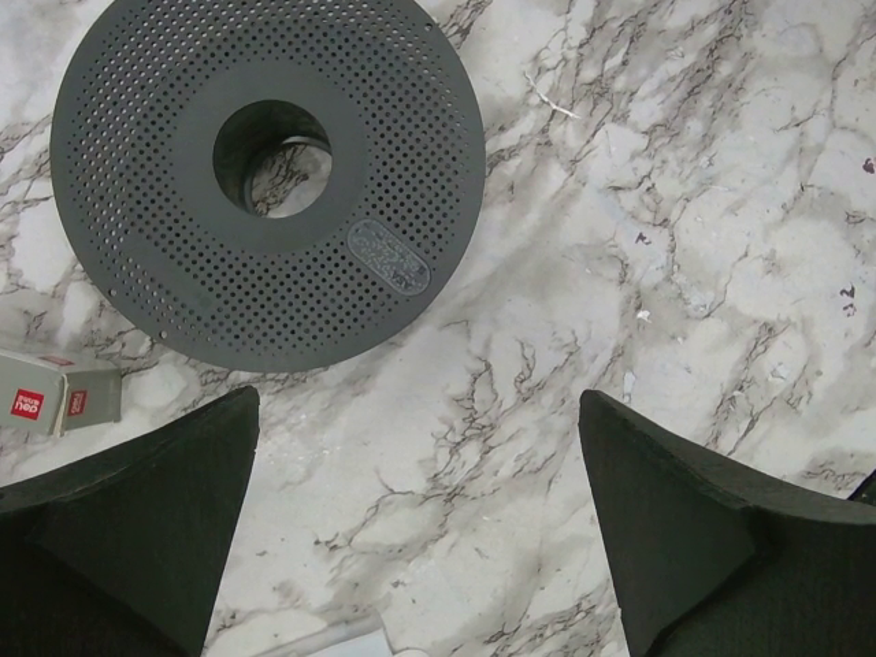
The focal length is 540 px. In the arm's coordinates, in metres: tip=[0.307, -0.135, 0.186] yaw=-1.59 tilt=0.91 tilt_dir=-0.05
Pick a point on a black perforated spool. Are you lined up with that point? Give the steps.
Black perforated spool: pixel (181, 89)
Spot straight below the gripper: (419, 378)
Error right in the picture ≈ -0.111 m
Error up in the picture ≈ 0.136 m
Picture right, in the arm's axes = (cos(yaw), sin(yaw)) = (cos(-1.59), sin(-1.59)) = (-0.019, -1.000)
Picture up, in the arm's axes = (-sin(yaw), cos(yaw)) = (1.000, -0.019)
Move = error right × picture right + error up × picture up = -0.111 × (-0.019, -1.000) + 0.136 × (1.000, -0.019) = (0.138, 0.108) m
Goal = tip + move = (0.307, -0.135) + (0.138, 0.108) = (0.445, -0.027) m
Length of the move = √(0.138² + 0.108²) = 0.175 m
Lined up (within 0.02 m)? 0.175 ≥ 0.02, so no
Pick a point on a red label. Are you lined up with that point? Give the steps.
Red label: pixel (29, 403)
Spot straight below the gripper: (419, 378)
Error right in the picture ≈ -0.188 m
Error up in the picture ≈ -0.010 m
Picture right, in the arm's axes = (cos(yaw), sin(yaw)) = (cos(-1.59), sin(-1.59)) = (-0.019, -1.000)
Picture up, in the arm's axes = (-sin(yaw), cos(yaw)) = (1.000, -0.019)
Move = error right × picture right + error up × picture up = -0.188 × (-0.019, -1.000) + (-0.010) × (1.000, -0.019) = (-0.006, 0.188) m
Goal = tip + move = (0.307, -0.135) + (-0.006, 0.188) = (0.301, 0.053) m
Length of the move = √((-0.006)² + 0.188²) = 0.188 m
Lined up (within 0.02 m)? 0.188 ≥ 0.02, so no
